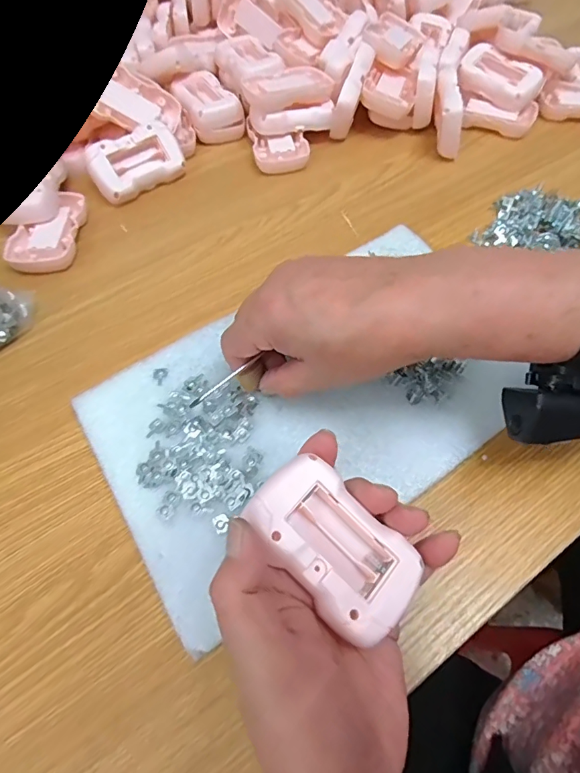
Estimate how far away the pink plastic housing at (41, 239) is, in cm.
40.3
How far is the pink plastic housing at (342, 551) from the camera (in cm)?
21.9
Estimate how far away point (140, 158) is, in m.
0.42
